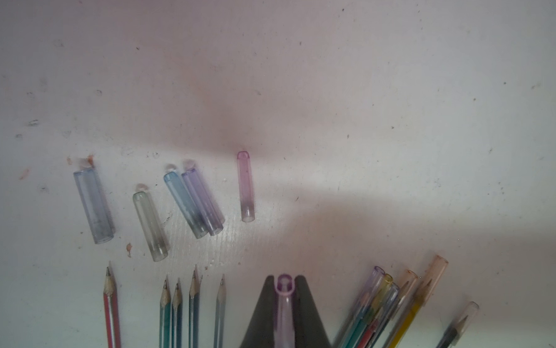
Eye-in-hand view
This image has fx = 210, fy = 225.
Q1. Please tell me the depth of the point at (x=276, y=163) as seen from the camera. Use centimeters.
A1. The z-distance from the camera to the point at (x=276, y=163) is 15.3 cm.

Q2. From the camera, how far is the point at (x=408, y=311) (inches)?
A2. From the viewpoint of this photo, the point at (x=408, y=311) is 8.0 in away.

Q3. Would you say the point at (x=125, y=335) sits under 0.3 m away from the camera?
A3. yes

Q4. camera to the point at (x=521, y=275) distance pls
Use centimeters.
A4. The point at (x=521, y=275) lies at roughly 21.2 cm from the camera.

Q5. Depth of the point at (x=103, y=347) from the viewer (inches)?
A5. The depth of the point at (x=103, y=347) is 6.9 in.

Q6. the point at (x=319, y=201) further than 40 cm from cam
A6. no

